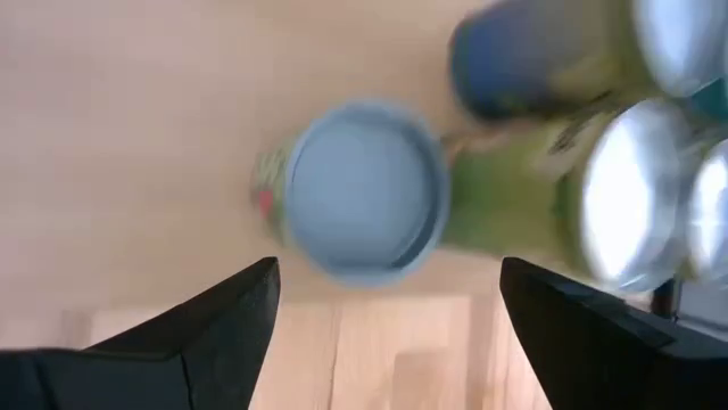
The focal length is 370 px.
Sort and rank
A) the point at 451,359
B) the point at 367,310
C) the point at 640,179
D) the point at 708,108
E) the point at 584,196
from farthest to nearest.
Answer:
the point at 451,359 > the point at 367,310 > the point at 708,108 > the point at 640,179 > the point at 584,196

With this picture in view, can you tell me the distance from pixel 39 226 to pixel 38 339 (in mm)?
40

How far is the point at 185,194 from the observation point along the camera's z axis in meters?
0.151

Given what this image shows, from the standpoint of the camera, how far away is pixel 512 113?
0.638ft

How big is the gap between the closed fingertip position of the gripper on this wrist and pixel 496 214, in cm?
6.5

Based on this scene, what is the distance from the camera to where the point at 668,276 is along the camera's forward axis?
0.470 feet

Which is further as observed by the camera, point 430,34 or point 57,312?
point 430,34

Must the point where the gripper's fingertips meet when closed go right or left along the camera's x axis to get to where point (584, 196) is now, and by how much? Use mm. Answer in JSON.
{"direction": "right", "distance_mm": 63}

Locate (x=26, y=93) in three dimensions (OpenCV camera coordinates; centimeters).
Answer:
(-11.5, -3.9, 12.6)

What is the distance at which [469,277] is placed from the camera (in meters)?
0.227

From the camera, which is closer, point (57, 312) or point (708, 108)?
point (57, 312)

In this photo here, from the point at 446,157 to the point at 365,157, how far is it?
6.5 cm

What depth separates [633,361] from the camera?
0.204ft

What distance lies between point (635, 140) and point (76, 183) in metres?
0.206

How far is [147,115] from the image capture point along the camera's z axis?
0.471 feet

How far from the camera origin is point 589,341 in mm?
72

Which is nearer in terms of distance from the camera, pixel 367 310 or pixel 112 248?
pixel 112 248

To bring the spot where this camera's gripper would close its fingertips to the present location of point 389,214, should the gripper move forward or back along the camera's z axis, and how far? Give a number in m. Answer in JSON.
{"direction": "forward", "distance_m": 0.027}

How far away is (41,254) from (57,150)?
37mm

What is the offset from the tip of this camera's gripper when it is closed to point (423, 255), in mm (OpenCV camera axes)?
(13, -1, 30)

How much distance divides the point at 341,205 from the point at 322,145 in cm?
2.1

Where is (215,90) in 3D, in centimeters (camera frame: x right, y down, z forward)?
(-6.1, -4.9, 15.5)

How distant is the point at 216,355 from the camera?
0.068 metres

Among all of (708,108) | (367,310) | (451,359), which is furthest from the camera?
(451,359)

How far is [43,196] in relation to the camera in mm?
129

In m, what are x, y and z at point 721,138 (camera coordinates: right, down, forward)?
(0.163, -0.031, 0.166)

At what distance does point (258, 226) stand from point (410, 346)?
15.5cm
